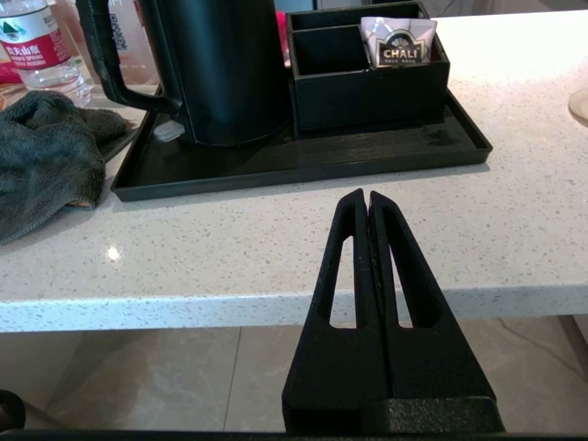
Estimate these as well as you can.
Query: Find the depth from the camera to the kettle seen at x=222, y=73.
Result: 38.1 centimetres
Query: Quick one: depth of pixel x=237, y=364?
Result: 112.6 centimetres
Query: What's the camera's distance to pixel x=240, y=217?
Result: 35.6 centimetres
